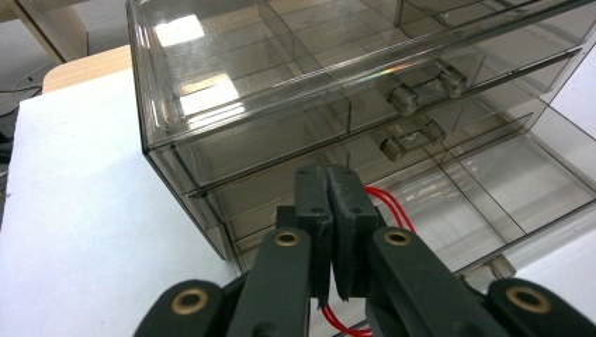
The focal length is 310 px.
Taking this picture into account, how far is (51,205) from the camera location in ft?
0.728

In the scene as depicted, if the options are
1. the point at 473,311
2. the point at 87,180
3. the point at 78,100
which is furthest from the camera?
the point at 78,100

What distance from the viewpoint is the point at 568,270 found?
0.167m

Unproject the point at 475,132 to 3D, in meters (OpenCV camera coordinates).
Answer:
(0.130, -0.026, 0.221)

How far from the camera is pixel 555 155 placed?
206 millimetres

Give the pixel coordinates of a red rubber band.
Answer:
[390,202]

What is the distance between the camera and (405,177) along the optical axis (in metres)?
0.208

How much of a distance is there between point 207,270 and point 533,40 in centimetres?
21.4

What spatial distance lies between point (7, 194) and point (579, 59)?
39.9 cm

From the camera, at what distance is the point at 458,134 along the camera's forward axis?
0.220m

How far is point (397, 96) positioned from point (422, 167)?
94mm

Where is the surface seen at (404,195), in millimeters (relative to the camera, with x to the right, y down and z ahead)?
(70, 18, 201)

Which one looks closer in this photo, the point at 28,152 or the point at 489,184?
the point at 489,184

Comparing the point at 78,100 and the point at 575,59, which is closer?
the point at 575,59

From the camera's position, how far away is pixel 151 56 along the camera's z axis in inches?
5.65

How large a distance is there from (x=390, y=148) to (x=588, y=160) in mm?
137

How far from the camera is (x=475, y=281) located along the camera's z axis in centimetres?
15.4

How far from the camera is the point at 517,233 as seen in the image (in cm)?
18.1
